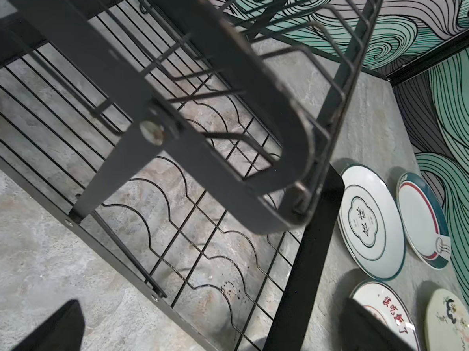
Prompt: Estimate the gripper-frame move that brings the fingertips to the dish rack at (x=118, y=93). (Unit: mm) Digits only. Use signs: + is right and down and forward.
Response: -27, -69, 13

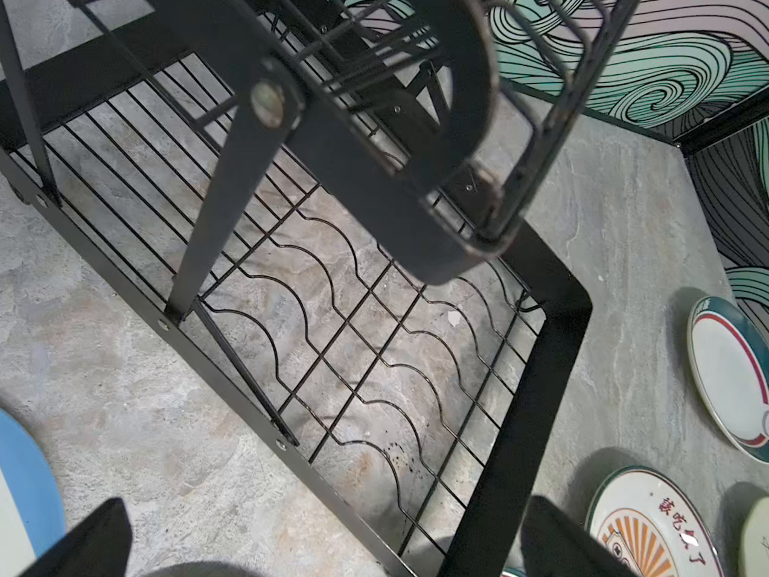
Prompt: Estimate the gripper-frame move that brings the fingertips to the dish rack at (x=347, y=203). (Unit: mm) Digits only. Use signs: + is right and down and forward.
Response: 5, -61, 25

